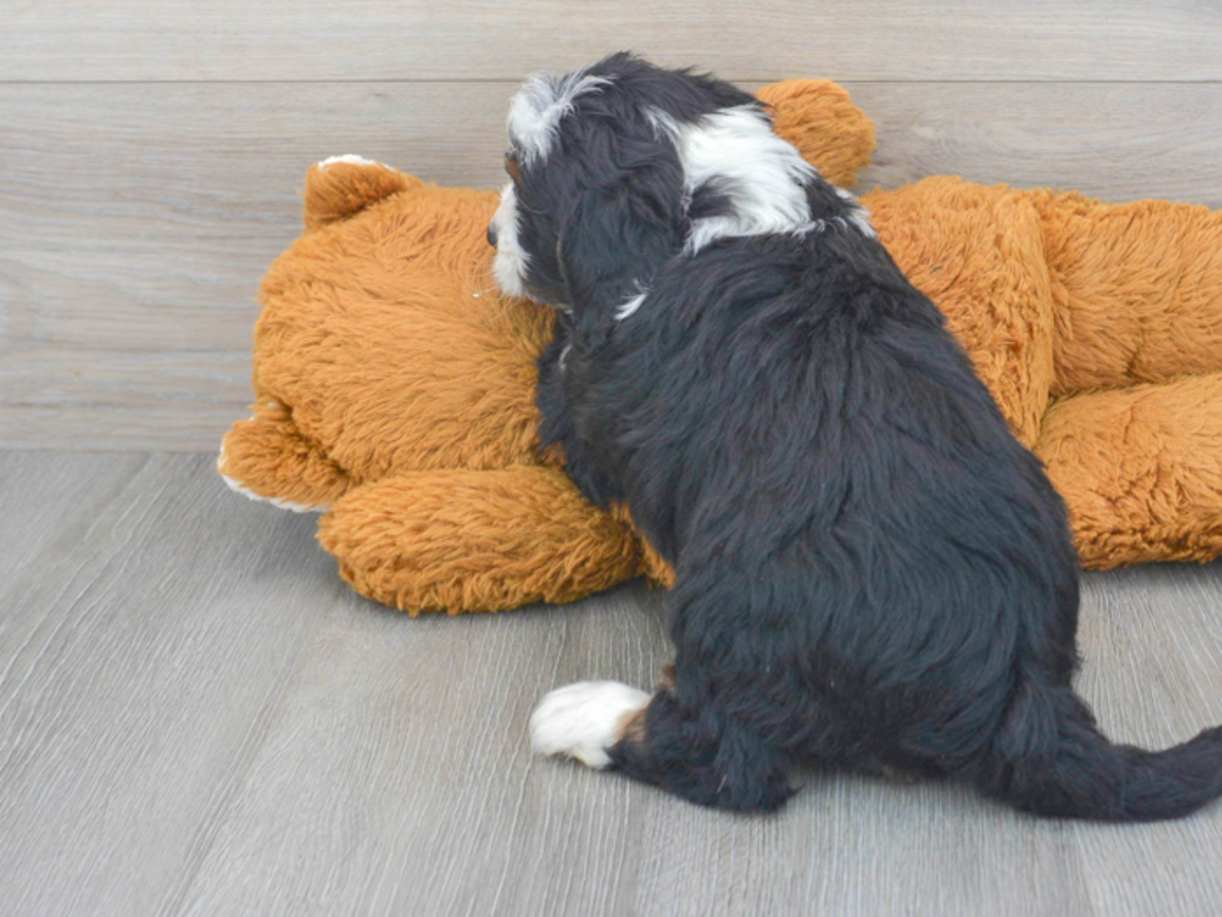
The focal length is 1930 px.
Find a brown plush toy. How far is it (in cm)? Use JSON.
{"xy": [1035, 300], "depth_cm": 94.8}
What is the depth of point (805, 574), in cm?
75.7
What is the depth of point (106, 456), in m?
1.105
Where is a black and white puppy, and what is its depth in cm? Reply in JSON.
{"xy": [798, 474], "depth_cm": 77.4}
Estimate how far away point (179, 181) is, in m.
1.048
